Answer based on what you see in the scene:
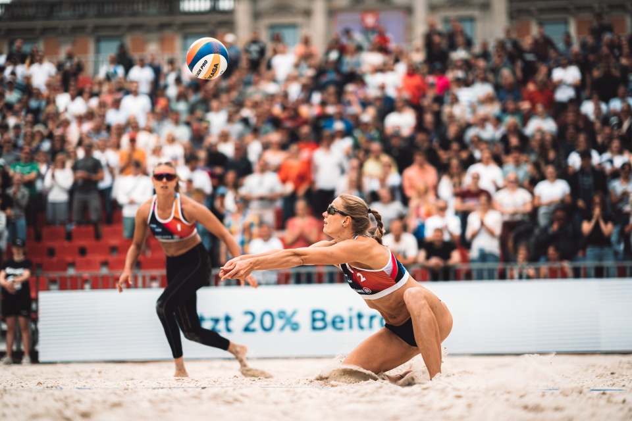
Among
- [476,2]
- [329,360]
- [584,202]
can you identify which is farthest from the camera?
[476,2]

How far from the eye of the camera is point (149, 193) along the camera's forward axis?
11.8m

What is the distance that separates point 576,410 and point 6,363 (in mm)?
7979

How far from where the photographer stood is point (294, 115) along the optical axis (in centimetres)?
1403

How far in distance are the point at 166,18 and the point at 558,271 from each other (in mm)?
23946

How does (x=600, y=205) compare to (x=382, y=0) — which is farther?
(x=382, y=0)

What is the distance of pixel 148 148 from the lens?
13344 mm

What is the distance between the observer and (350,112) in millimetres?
13844

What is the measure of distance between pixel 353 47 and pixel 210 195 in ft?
19.5

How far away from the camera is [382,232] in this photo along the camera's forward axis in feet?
19.0

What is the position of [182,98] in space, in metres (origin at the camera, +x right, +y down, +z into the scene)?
(-3.11, -2.61, 15.17)

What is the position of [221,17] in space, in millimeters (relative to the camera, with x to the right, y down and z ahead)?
(-4182, -8553, 28891)

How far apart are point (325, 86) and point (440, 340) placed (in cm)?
984

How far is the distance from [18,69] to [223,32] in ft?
47.3

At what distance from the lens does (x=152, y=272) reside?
33.5ft

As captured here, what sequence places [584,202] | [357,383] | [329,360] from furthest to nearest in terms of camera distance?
[584,202] → [329,360] → [357,383]

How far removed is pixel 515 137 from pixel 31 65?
37.5ft

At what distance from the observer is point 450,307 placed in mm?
9766

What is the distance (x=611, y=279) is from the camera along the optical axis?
974 centimetres

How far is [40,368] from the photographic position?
906 cm

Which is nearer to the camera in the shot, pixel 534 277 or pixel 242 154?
pixel 534 277

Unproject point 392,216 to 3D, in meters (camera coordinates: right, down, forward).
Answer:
(1.32, 0.11, 11.21)

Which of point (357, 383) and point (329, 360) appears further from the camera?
point (329, 360)
